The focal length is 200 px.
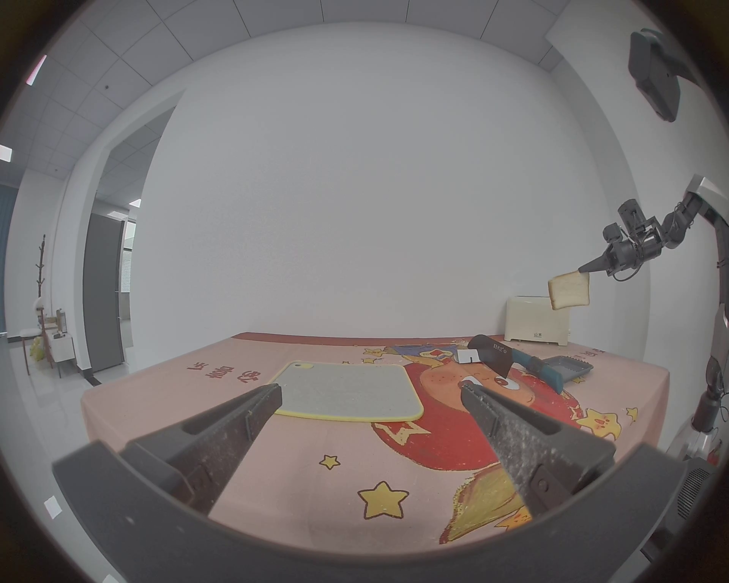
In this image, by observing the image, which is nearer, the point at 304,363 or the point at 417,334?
the point at 304,363

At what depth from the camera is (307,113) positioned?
0.68m

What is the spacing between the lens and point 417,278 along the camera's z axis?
0.70 m

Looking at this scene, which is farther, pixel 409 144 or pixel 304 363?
pixel 409 144

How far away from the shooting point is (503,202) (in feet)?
2.29

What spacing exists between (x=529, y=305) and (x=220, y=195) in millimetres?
1279

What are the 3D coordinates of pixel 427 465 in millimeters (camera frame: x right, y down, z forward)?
(61, 175, 154)

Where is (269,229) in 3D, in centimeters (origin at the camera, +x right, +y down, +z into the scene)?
(-37.1, -23.8, 68.8)

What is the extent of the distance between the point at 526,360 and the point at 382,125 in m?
0.96

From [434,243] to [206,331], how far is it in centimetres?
98.5

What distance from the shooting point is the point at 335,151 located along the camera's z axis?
27.12 inches

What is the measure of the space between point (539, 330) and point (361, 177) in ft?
2.77

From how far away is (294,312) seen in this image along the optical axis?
69.0 centimetres

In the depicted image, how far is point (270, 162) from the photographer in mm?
682

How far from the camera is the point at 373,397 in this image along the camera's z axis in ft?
0.95

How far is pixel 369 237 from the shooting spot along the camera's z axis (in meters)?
0.69

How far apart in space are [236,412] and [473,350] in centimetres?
50.6

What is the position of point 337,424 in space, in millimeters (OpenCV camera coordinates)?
(-38, 171, 224)

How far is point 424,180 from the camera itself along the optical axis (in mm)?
696

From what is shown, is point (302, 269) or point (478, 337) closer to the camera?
point (478, 337)

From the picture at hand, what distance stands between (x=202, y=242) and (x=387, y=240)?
775mm
